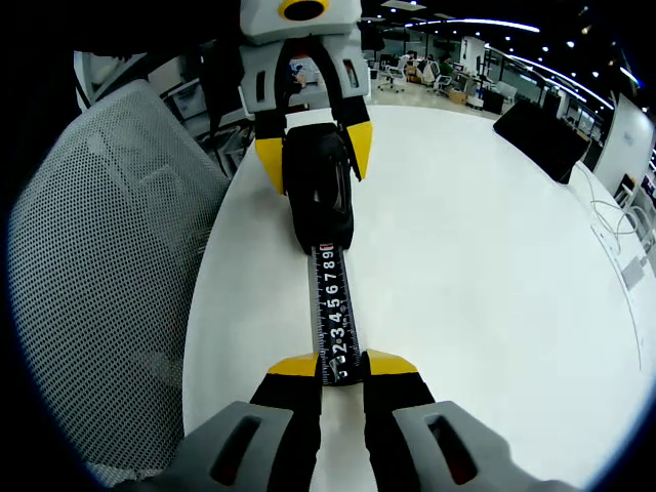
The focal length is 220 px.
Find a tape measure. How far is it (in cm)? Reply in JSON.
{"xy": [333, 310], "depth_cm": 13.6}
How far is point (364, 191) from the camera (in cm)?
22.0
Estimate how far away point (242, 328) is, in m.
0.138
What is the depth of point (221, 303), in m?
0.150
